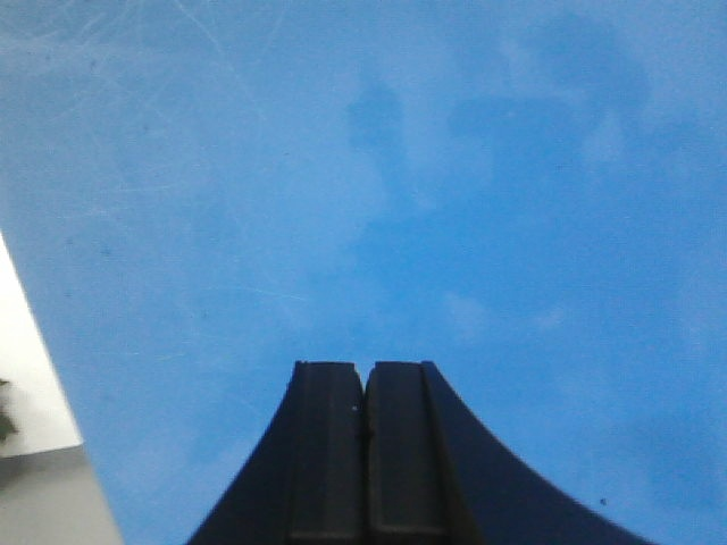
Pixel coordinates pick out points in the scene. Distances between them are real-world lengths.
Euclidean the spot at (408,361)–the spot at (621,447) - 9.1 centimeters.
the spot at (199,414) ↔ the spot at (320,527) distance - 17.6 centimeters.
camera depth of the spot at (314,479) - 8.0 centimeters.
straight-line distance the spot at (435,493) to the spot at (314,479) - 1.7 centimeters.
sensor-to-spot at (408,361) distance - 21.1 centimeters.
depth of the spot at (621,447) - 22.1 centimeters.
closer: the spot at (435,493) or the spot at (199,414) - The spot at (435,493).
